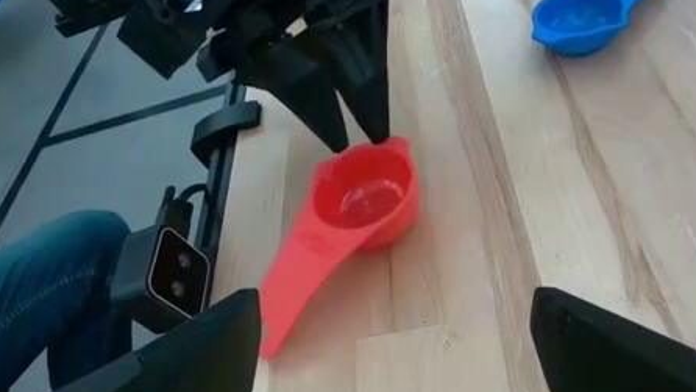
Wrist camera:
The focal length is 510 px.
Lateral shift needed to align the end effector with the red cup at (359, 213)?
0.3 centimeters left
What is the depth value of the red cup at (359, 213)?
Options: 6.6 centimeters | 13.7 centimeters | 28.3 centimeters
28.3 centimeters
